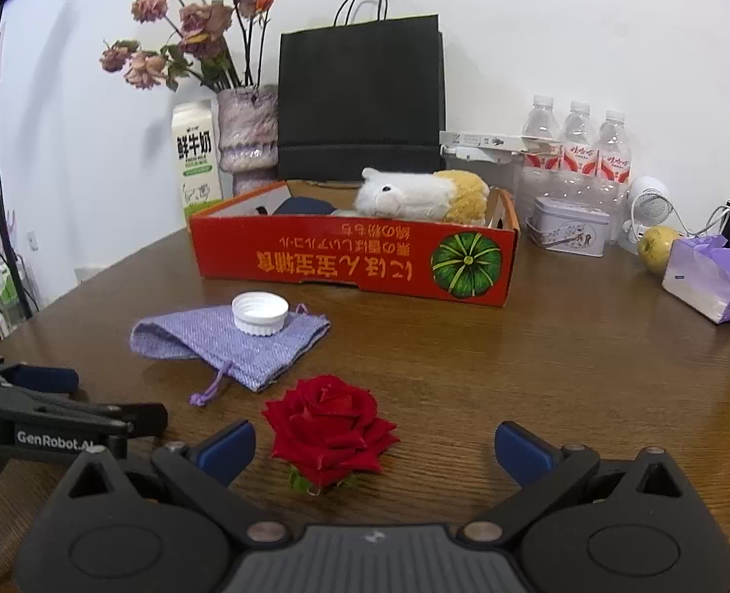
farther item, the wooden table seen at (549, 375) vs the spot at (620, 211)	spot at (620, 211)
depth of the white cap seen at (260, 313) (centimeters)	25.0
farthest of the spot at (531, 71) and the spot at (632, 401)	spot at (531, 71)
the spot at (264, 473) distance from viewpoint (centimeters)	16.0
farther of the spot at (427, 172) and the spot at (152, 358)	spot at (427, 172)
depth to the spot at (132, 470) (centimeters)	7.0
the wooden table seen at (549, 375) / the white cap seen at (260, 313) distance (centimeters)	20.2
